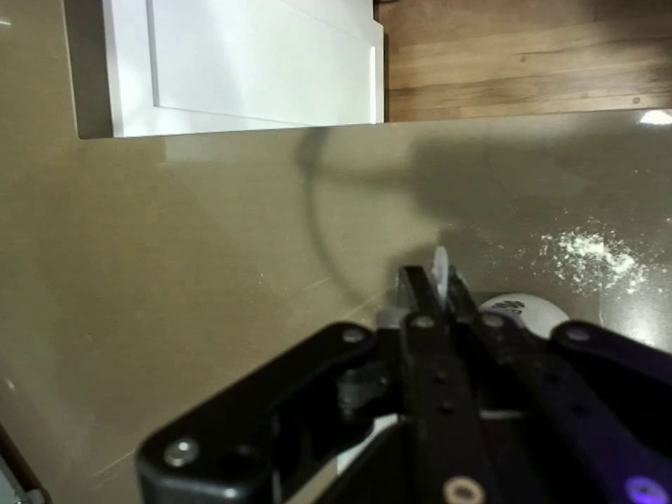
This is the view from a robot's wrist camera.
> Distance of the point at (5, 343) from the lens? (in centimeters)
56.8 centimeters.
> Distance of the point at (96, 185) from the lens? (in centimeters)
46.2 centimeters.
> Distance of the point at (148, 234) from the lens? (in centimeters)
44.6 centimeters.
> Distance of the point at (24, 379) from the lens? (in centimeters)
56.6 centimeters.
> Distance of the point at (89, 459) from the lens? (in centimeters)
54.0 centimeters.
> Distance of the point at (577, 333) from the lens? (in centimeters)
11.9 centimeters.
